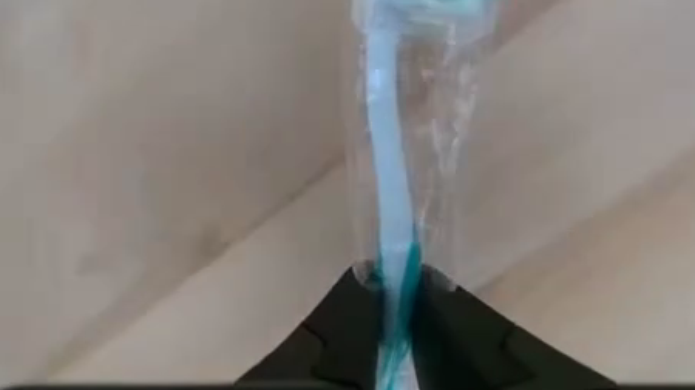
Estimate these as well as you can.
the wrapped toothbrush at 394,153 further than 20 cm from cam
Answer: No.
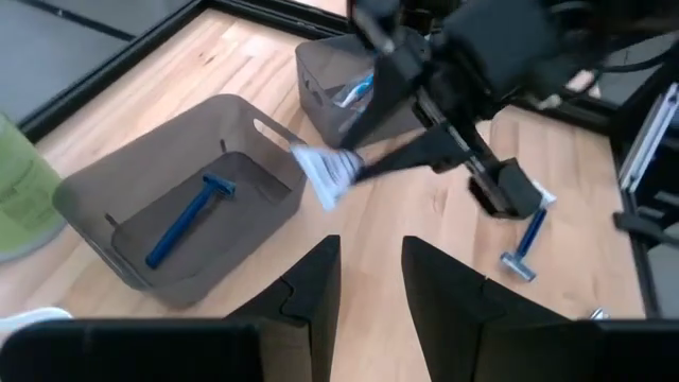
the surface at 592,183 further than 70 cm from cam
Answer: No.
